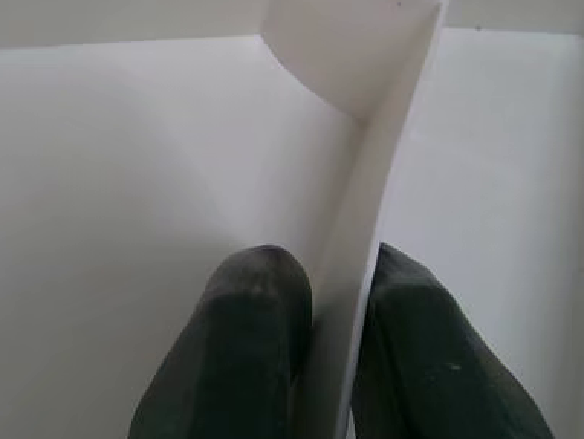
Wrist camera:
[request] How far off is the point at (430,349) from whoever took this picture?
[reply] 0.067 meters
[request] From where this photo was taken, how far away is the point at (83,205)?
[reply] 0.112 meters
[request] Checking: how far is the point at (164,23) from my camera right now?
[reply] 0.127 meters
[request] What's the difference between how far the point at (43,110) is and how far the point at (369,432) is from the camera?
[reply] 0.046 meters
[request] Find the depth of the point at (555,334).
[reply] 0.121 meters
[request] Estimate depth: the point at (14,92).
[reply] 0.118 meters
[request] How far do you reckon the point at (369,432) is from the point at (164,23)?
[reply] 0.091 meters
